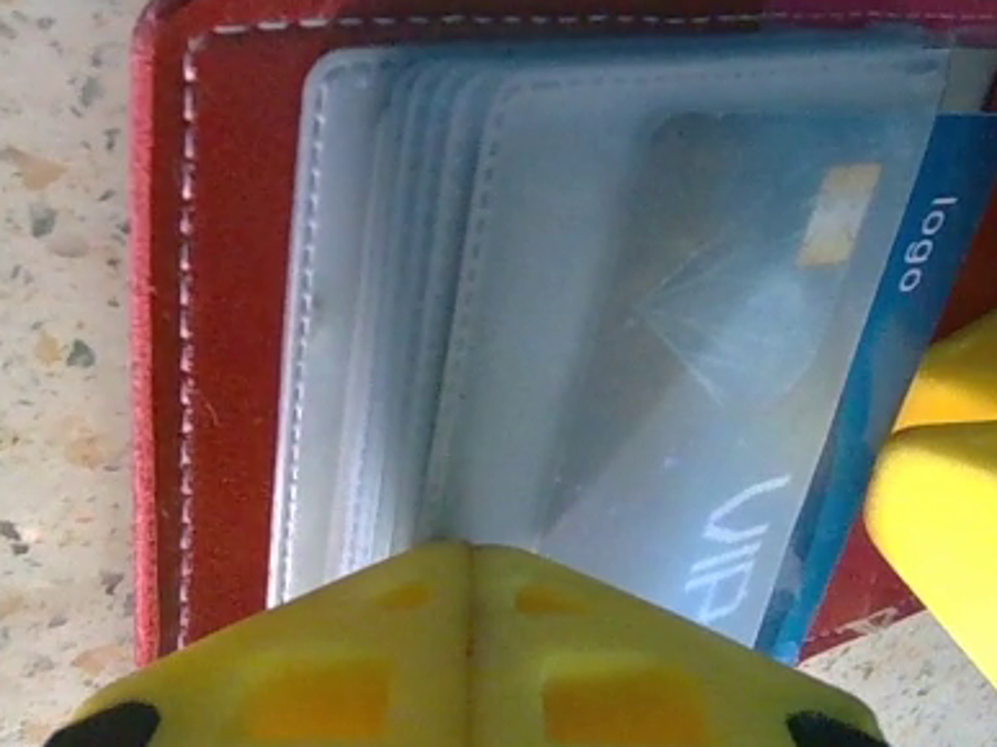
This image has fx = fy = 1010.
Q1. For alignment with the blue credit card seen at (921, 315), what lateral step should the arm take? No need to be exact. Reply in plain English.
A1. The left/right displacement of the blue credit card seen at (921, 315) relative to the tool tip is 2 in to the right.

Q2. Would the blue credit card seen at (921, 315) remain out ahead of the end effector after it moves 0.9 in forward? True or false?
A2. true

